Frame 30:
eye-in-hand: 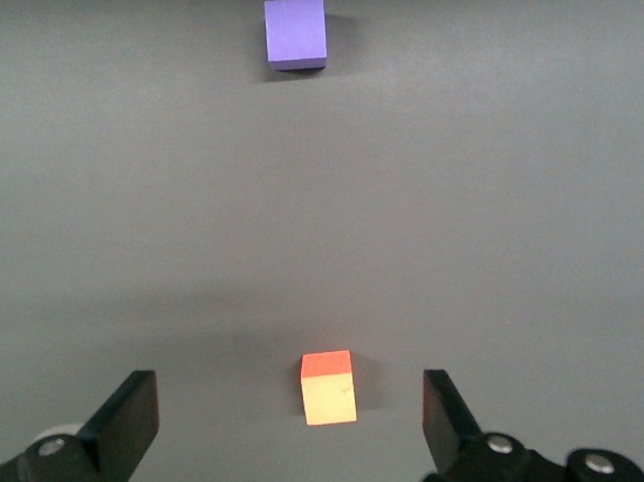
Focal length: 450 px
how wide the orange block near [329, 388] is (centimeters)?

about 6.3 cm

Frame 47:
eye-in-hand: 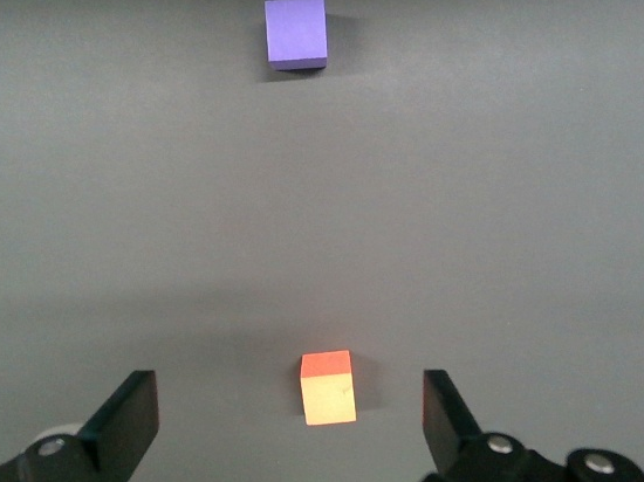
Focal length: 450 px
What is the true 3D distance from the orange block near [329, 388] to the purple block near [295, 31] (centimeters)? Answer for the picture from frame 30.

about 40.0 cm

